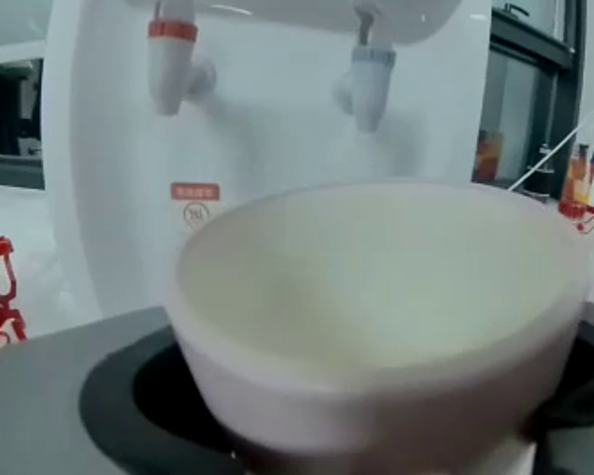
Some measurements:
[request] How far is the red tap @ column 171, row 56 from where the picture was taken? A rough figure will do. Spell it out.
[reply] Eleven centimetres
[request] What's the depth of pixel column 528, row 139 in this frame? A rough figure will do. Spell it out.
[reply] Ninety-two centimetres
[request] Work out how far pixel column 416, row 123 is from the camera's viewpoint. A rough figure will do. Spell it out.
[reply] Sixteen centimetres
[request] For this image, is pixel column 458, row 0 less than 5.9 centimetres away from the camera? (Y/N)
[reply] N
[request] Estimate the distance between the camera and pixel column 459, row 60. A rough figure will do. Spell it out.
[reply] Thirteen centimetres
[request] Compute the depth of pixel column 441, row 87 in camera coordinates. A rough figure will do. Spell it out.
[reply] Fifteen centimetres
[request] Tell me how far into the scene pixel column 236, row 56 sits, measured from the camera. A rough figure will do. Spell it out.
[reply] Fifteen centimetres
[request] From the red tap @ column 171, row 56, how far is pixel column 441, row 87? A rough figure will do. Spell it out.
[reply] Seventeen centimetres
